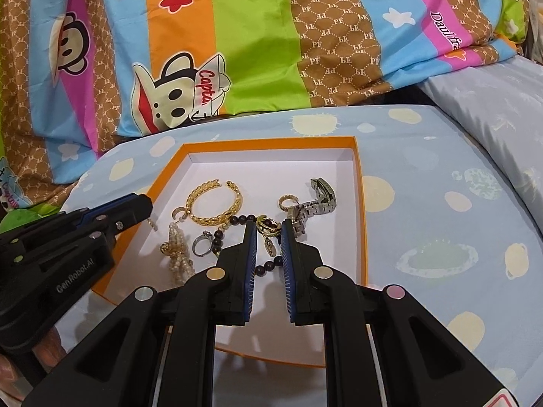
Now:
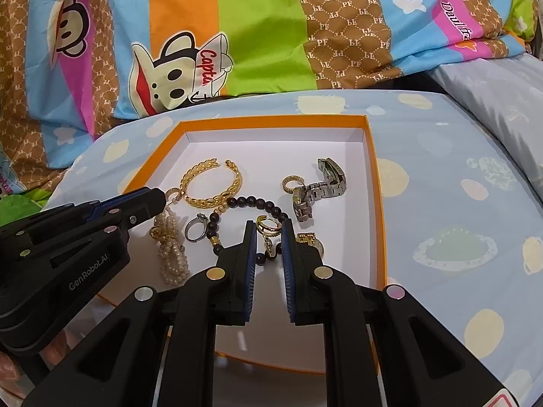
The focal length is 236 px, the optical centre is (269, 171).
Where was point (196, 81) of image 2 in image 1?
[195, 100]
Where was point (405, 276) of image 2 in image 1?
[388, 283]
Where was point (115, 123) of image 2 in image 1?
[119, 141]
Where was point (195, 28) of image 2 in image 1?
[193, 49]
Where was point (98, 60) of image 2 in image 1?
[99, 78]
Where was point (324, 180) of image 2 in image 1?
[316, 199]
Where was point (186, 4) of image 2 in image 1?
[184, 24]
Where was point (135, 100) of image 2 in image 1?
[137, 118]
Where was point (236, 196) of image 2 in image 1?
[237, 215]
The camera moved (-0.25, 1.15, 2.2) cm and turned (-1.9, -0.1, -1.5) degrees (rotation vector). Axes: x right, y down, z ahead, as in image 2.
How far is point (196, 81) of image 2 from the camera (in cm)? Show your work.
In image 1: (195, 100)
Lens distortion: too large to triangulate
Depth by eye ≈ 38.6 cm
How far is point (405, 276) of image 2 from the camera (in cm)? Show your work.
In image 1: (388, 283)
Lens distortion: too large to triangulate
Depth by eye ≈ 12.1 cm
